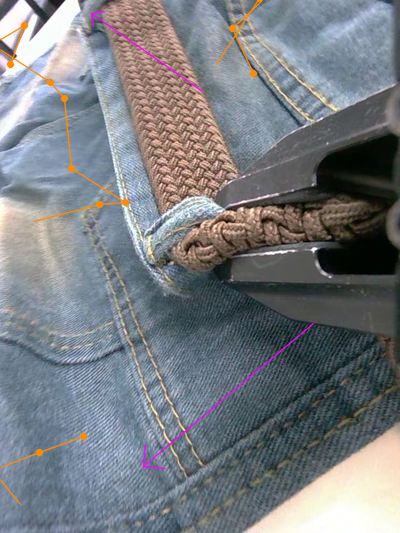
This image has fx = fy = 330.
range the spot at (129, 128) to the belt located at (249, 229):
0.093 m
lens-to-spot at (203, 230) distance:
0.074 m
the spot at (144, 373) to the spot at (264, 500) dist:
0.049 m
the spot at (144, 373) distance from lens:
0.106 m
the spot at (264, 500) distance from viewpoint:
0.076 m
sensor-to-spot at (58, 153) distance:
0.207 m
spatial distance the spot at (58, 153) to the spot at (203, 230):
0.174 m
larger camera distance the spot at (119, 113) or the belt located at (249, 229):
The spot at (119, 113)
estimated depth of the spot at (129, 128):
0.135 m
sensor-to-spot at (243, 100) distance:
0.124 m
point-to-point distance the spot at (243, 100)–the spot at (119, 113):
0.061 m
